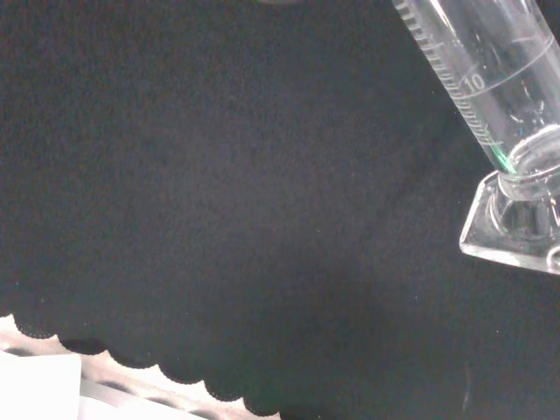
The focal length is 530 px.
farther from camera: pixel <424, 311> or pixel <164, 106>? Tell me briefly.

Pixel <424, 311> is the more distant one.

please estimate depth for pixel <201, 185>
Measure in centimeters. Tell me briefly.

Depth: 32.9cm.

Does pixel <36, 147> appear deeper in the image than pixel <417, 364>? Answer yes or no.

no

